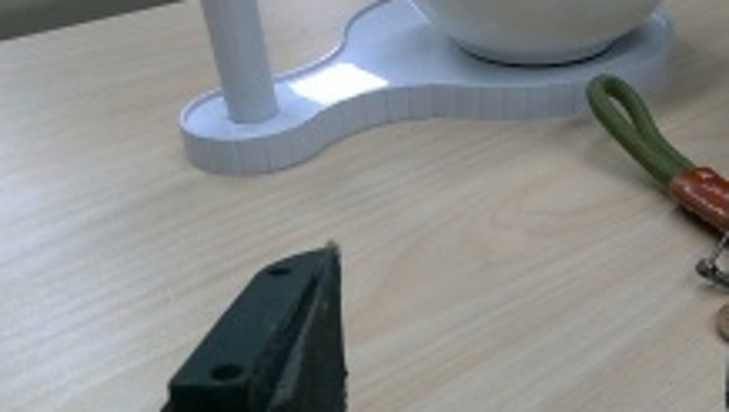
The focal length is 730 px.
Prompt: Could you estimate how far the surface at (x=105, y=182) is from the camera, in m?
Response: 0.289 m.

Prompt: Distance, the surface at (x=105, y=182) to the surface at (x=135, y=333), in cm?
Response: 9.4 cm.

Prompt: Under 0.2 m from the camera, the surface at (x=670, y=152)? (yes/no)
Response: No.

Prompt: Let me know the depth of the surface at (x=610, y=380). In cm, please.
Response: 17.4 cm.

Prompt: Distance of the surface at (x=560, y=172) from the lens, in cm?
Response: 26.3 cm.

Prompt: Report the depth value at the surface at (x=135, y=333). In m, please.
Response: 0.212 m.

